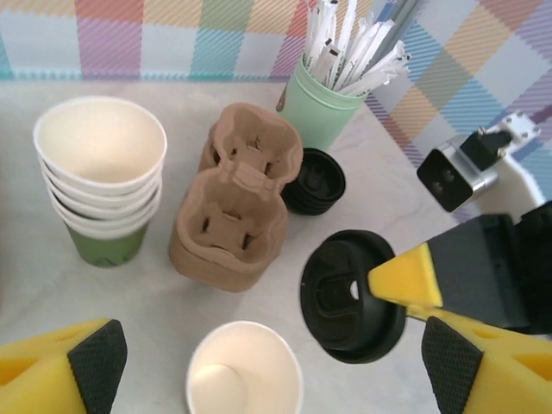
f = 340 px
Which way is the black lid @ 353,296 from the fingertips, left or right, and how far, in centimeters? 5.2 centimeters right
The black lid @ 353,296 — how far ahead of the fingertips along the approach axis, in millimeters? 101 millimeters
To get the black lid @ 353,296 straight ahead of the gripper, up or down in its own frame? down
